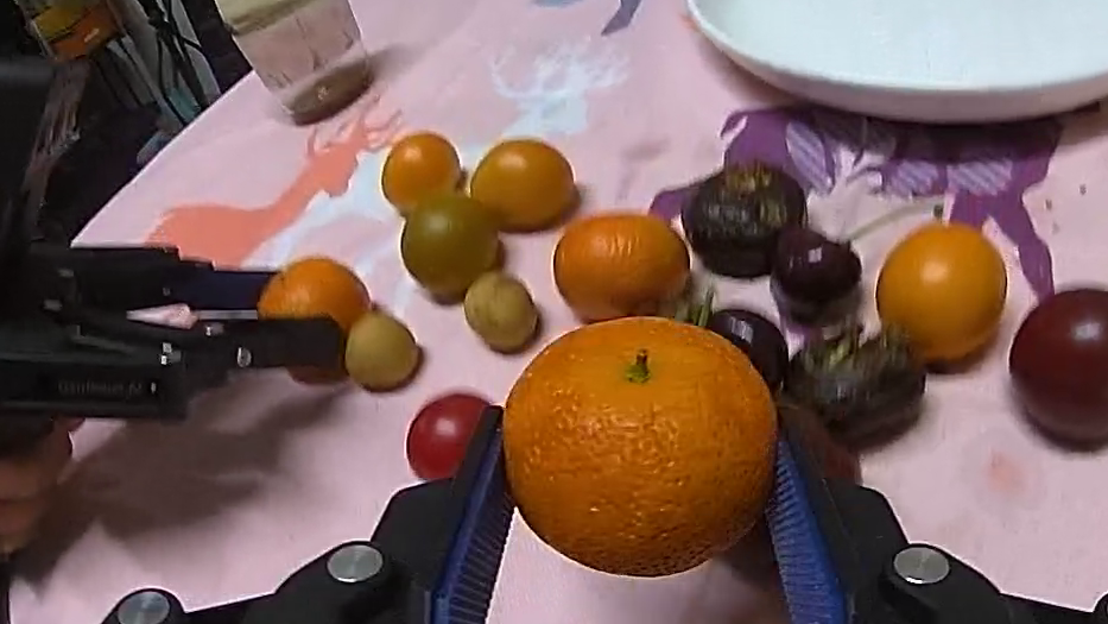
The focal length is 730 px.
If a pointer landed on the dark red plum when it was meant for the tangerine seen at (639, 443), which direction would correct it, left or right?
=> Left.
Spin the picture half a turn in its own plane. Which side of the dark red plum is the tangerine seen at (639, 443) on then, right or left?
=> Right.
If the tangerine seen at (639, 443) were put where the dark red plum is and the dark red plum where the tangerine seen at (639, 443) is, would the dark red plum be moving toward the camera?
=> Yes.
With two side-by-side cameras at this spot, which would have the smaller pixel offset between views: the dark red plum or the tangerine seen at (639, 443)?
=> The dark red plum.
